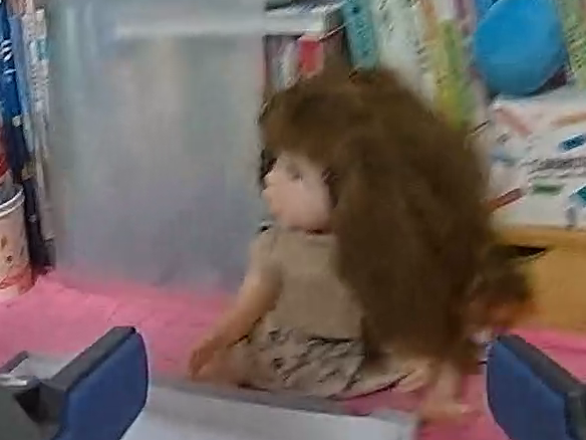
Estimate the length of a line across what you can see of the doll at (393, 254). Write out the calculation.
Real size ≈ 19.0 cm
Edge pixels: (272, 219), (527, 294)
Apparent size = sqrt((527 - 272)^2 + (294 - 219)^2) = 266 px
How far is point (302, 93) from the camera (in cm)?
48.0
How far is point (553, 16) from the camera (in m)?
0.521
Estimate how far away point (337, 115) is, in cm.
46.8
